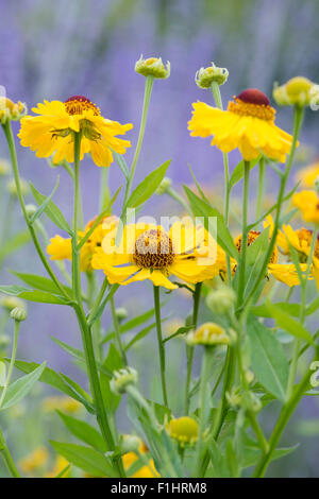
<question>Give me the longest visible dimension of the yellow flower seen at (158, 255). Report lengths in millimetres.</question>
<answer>I make the yellow flower seen at (158, 255) about 65 millimetres.</answer>
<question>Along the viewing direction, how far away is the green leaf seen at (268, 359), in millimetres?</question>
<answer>Close to 380 millimetres.</answer>
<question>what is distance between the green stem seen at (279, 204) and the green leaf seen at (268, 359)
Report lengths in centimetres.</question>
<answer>The distance is about 6.8 centimetres.</answer>
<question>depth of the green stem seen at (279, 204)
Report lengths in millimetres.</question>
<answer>Maybe 361 millimetres.</answer>
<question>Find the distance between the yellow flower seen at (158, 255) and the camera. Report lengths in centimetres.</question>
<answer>45.4 centimetres or so.</answer>
